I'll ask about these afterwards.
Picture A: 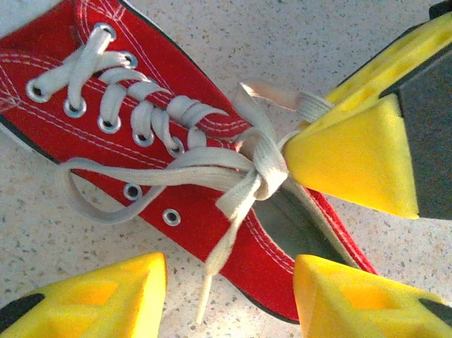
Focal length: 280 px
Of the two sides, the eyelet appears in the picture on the left.
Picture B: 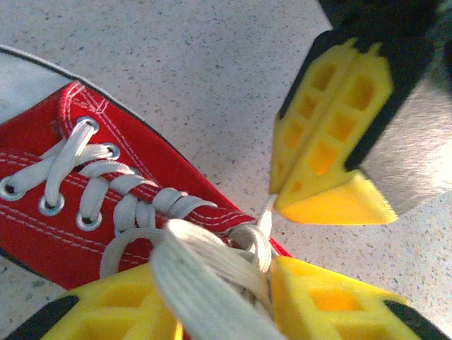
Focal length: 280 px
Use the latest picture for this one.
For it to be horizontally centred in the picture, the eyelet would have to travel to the right.
